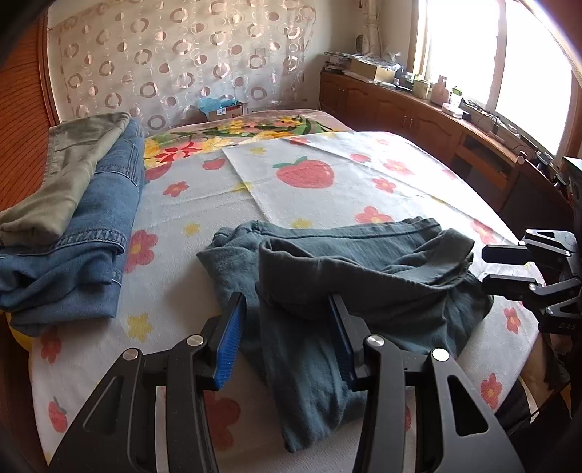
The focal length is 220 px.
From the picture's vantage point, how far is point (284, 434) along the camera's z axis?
89mm

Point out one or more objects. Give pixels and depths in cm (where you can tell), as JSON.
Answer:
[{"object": "strawberry-and-flower blanket", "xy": [327, 171], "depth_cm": 28.7}, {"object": "olive garment", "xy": [69, 175]}, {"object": "teal pants", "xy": [364, 277]}]

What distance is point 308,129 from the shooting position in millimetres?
1078

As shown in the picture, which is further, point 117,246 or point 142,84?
point 142,84

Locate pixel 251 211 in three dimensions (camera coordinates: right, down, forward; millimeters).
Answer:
(-36, -36, 231)

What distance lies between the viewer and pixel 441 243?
0.573 feet

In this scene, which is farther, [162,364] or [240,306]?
[240,306]

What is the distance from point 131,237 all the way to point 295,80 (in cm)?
206.9

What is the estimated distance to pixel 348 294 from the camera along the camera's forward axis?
0.400 feet

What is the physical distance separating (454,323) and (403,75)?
1975 millimetres

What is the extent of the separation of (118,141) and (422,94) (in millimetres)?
1839

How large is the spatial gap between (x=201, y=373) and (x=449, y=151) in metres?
1.493

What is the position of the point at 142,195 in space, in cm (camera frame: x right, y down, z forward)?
(-19.3, -6.9, 25.4)

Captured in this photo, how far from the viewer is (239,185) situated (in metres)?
0.261

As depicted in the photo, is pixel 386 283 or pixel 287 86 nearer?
pixel 386 283

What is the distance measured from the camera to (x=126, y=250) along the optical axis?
18.0 cm

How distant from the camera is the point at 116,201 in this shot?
0.148 metres

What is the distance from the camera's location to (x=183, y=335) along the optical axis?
0.470 feet
